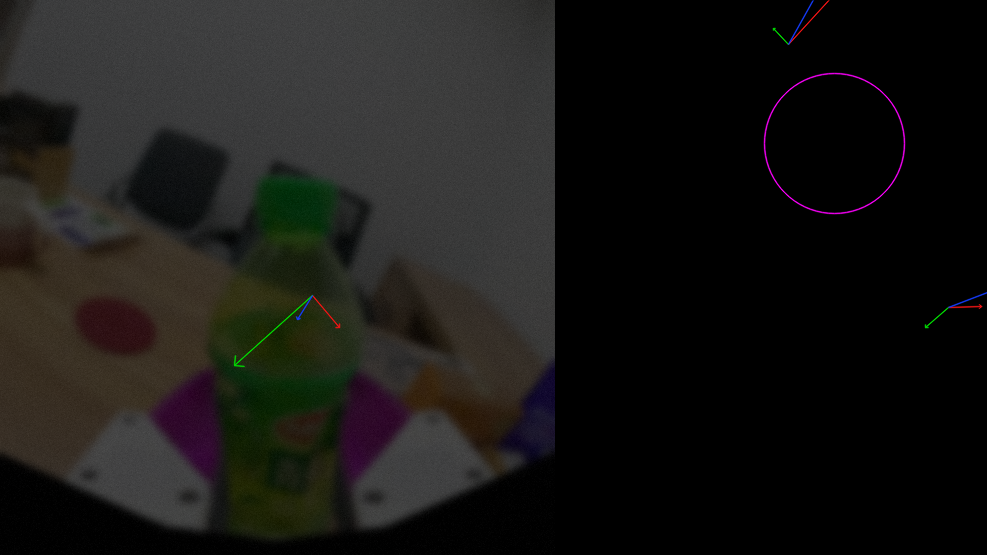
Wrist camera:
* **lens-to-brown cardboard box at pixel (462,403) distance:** 12 inches
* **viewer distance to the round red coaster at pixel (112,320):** 13 inches
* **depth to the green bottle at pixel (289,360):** 4 inches
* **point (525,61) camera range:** 46 inches
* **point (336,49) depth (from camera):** 52 inches
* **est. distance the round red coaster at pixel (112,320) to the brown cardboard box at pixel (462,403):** 15 inches
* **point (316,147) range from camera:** 59 inches
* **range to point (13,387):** 8 inches
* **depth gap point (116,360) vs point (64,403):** 3 inches
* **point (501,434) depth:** 13 inches
